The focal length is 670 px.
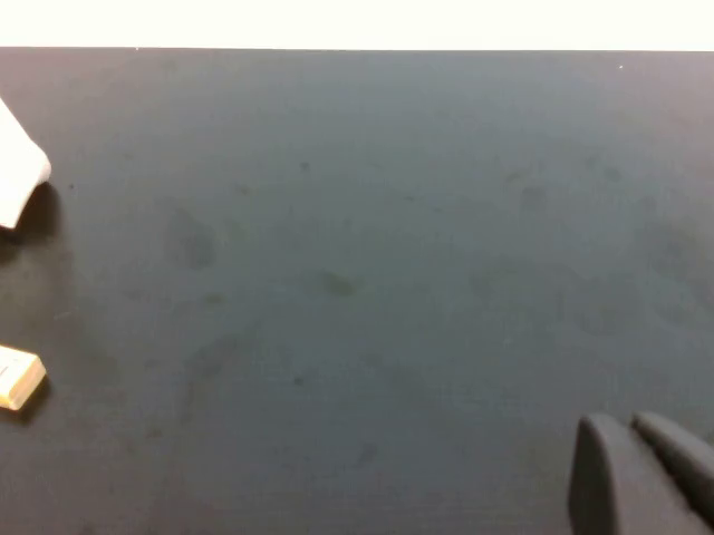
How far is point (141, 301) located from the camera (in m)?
0.339

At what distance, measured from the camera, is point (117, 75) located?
0.513m

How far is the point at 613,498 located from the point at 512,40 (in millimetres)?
553

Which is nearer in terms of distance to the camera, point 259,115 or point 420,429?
point 420,429

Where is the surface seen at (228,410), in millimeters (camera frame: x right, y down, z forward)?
(-55, 56, 293)

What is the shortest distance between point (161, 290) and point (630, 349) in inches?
9.17

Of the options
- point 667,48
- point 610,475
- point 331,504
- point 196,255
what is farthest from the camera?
point 667,48

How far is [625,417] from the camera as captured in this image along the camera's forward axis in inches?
11.71

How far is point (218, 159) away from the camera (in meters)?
0.435

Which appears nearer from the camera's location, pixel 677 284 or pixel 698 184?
pixel 677 284

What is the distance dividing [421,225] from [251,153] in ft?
0.420

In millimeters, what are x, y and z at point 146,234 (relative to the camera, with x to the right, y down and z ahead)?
(-116, -26, 377)

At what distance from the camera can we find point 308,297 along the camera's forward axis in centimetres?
34.6

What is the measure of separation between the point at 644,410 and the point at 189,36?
1.502 feet

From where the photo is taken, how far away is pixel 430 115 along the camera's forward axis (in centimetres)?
48.5

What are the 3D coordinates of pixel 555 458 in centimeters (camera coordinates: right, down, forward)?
(8.2, 7.3, 28.1)

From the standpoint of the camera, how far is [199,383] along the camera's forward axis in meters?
0.303

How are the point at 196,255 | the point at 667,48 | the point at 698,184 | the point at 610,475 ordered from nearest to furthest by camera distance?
1. the point at 610,475
2. the point at 196,255
3. the point at 698,184
4. the point at 667,48

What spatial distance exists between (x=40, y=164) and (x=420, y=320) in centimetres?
23.3

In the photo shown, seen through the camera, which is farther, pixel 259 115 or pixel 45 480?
pixel 259 115

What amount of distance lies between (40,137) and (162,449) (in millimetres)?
265

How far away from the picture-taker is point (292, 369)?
1.018 ft

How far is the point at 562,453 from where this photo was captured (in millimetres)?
283
